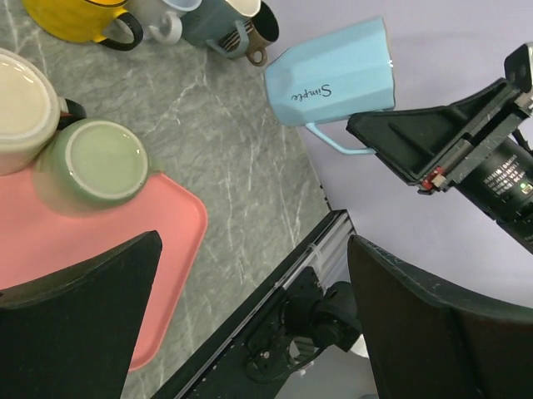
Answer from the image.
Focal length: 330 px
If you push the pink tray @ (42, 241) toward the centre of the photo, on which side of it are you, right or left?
left
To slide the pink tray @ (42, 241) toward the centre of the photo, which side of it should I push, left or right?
left
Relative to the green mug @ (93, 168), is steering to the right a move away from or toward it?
away from
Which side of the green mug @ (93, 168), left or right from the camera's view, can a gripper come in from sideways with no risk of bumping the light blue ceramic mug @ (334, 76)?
left
